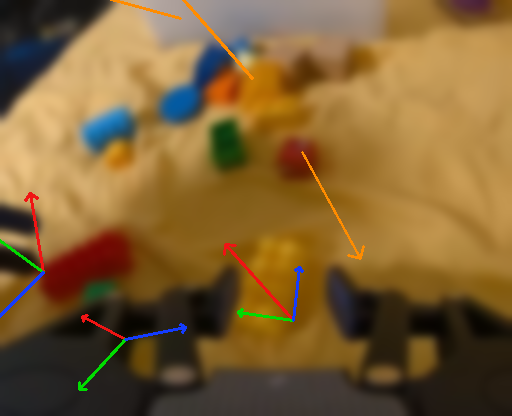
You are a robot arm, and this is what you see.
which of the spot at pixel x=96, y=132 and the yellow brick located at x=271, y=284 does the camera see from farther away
The spot at pixel x=96, y=132

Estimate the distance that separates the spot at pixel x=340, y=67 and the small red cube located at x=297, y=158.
92 mm

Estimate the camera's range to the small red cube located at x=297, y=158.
207 mm

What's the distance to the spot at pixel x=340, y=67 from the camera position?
242 mm

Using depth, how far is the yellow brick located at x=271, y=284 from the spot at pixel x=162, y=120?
178 mm

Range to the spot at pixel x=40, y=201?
266 mm

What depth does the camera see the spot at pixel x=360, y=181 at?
204 mm

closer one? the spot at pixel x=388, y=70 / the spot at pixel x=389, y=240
The spot at pixel x=389, y=240

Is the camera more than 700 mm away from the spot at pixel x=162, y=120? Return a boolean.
False

